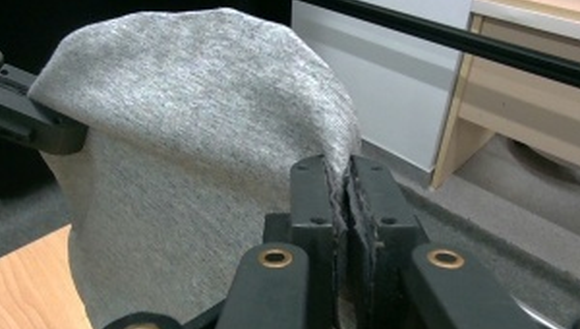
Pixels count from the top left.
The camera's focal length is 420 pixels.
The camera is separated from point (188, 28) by 0.15 m.
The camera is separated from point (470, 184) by 1.60 m.
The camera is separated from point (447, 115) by 1.43 m.
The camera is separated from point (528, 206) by 1.50 m.
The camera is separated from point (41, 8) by 1.17 m.
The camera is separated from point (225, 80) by 0.13 m.
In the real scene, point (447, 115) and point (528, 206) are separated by 0.47 m, point to point.
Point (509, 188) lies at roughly 1.59 m from the camera.
